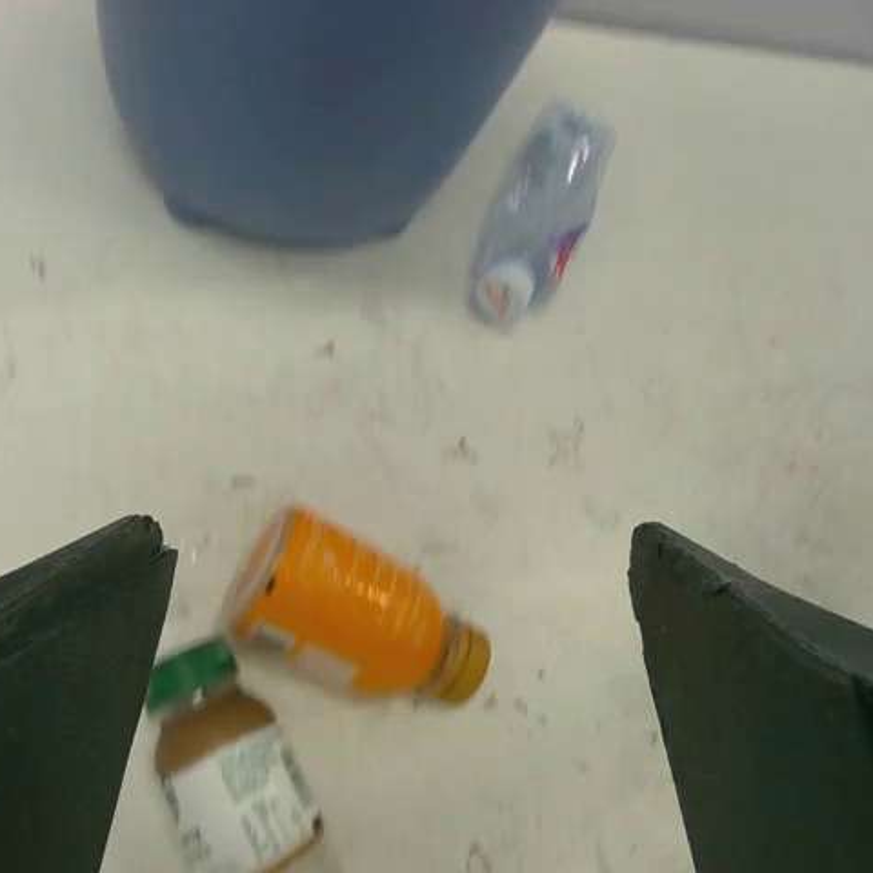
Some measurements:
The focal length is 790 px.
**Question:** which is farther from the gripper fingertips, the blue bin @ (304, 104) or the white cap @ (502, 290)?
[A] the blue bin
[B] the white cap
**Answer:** [B] the white cap

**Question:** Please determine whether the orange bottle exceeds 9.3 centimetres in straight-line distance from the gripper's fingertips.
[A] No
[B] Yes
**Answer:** [B] Yes

